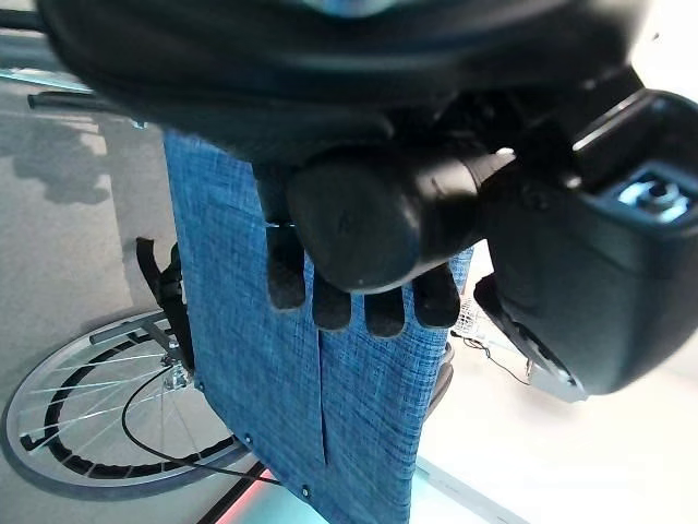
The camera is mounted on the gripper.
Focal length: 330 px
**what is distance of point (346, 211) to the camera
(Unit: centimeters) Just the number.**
8.5

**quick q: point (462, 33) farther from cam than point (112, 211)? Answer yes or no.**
No.

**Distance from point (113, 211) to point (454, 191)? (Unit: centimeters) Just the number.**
81.8

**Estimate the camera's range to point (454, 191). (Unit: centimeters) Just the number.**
7.5

